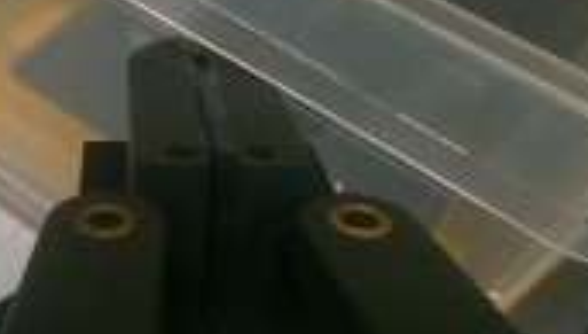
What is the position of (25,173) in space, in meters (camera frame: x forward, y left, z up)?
(0.154, 0.057, -0.002)

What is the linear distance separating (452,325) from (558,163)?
27 mm

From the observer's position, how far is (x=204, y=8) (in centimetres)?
8.6

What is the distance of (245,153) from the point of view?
79 mm

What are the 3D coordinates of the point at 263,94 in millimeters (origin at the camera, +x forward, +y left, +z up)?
(91, 4, 9)

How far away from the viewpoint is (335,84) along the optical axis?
0.09 meters

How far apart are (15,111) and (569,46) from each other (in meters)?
0.10

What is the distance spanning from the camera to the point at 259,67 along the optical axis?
9.1cm

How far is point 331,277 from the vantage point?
2.61 inches

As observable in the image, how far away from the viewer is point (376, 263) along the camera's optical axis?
68mm

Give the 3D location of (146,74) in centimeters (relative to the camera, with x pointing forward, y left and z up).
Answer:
(9.2, 1.8, 1.2)

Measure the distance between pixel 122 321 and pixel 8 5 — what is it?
0.247 feet

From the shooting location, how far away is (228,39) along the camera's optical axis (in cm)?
8.9

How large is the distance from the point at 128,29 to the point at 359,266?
0.06 metres

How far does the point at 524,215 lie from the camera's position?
86 millimetres

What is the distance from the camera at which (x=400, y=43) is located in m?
0.08

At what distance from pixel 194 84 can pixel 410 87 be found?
0.03 m
